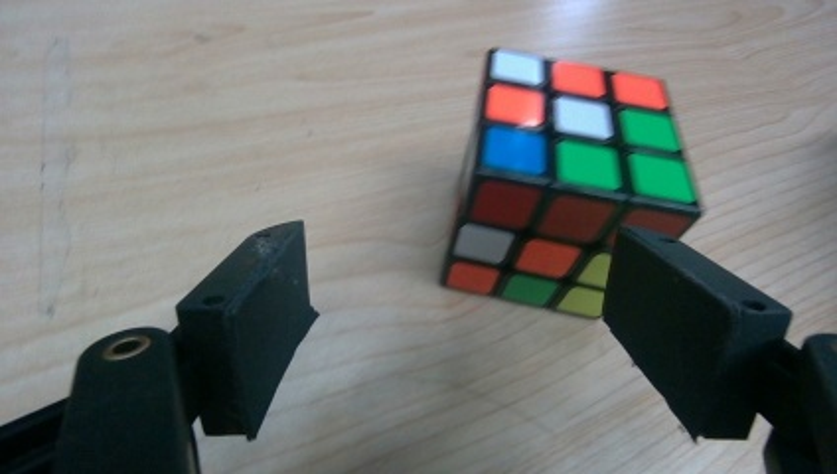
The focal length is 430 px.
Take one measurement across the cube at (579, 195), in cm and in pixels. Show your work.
Actual size ~ 7.6 cm
Endpoints: (557, 308), (605, 72)
Size in pixels = sqrt((605 - 557)**2 + (308 - 72)**2) = 241 px
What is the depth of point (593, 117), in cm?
12.0
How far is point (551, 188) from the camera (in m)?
0.106
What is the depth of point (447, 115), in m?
0.201
